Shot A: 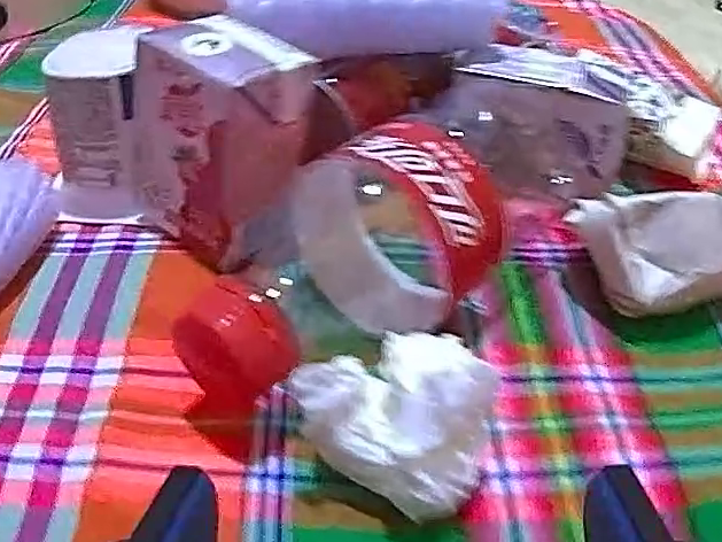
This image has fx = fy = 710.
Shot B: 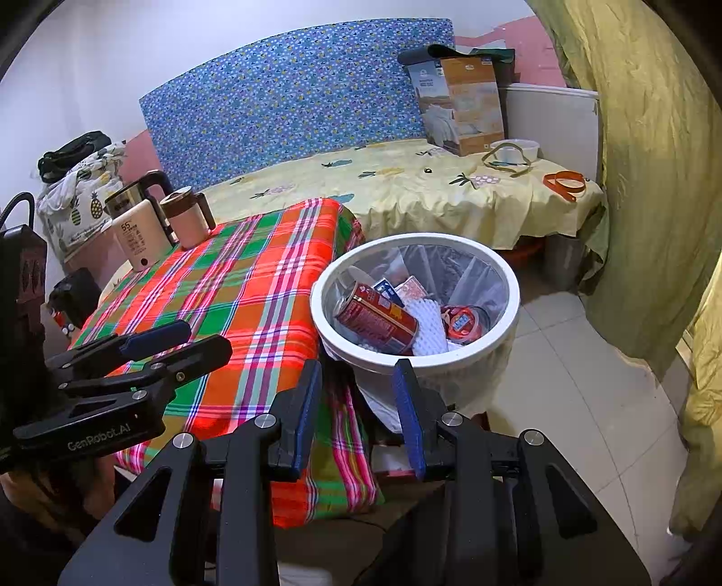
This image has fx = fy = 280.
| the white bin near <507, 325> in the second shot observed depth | 0.230 m |
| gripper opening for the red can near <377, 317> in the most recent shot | 0.053 m |
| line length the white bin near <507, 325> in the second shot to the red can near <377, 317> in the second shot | 0.131 m |
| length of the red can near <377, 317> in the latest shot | 0.089 m |
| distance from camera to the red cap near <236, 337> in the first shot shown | 0.161 m |
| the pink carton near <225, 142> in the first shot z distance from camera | 0.204 m |
